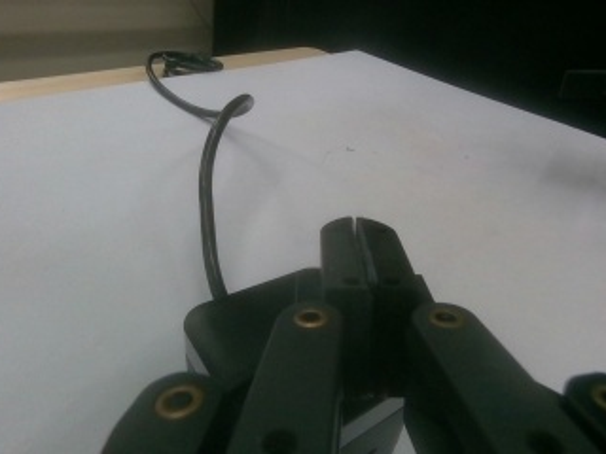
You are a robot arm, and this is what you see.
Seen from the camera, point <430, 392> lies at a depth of 6.5 cm.
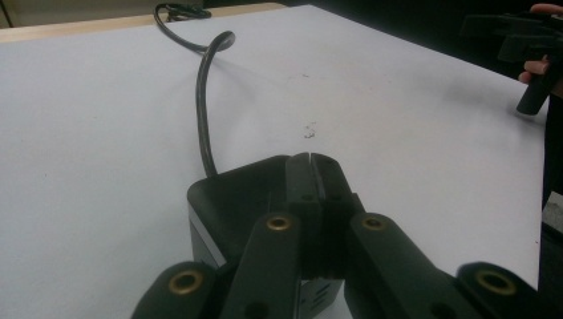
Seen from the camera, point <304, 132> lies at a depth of 27.6 cm.
